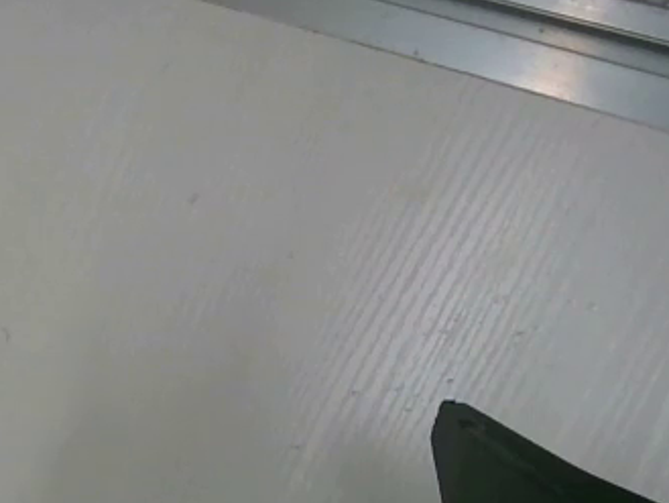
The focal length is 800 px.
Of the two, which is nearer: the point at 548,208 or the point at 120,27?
the point at 548,208

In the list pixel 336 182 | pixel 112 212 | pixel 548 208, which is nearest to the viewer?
pixel 548 208

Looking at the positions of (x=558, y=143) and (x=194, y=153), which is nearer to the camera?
(x=558, y=143)

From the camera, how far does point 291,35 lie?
0.27 metres

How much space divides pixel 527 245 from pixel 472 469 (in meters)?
0.12

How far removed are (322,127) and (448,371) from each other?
8.7 cm

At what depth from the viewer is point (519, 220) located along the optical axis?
9.24 inches

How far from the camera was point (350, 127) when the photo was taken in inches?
10.16

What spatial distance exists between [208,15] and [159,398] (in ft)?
0.44

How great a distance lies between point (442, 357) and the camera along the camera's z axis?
23.3 centimetres

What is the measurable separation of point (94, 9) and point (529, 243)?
0.610 feet

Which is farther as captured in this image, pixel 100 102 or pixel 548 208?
pixel 100 102

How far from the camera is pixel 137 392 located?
0.860ft

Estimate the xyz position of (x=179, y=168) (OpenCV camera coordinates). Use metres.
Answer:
(-0.054, -0.029, 0.275)

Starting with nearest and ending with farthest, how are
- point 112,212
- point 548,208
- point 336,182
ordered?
point 548,208, point 336,182, point 112,212

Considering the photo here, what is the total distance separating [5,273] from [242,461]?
0.398ft

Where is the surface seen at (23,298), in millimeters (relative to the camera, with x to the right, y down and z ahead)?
(-116, 17, 287)

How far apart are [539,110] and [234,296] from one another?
4.18 inches

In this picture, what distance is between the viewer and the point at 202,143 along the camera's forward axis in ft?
0.90

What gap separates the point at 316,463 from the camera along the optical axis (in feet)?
0.78

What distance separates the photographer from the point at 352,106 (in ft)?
0.85

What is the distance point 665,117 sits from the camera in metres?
0.24

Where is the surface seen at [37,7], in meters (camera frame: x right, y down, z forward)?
(-0.118, -0.097, 0.315)
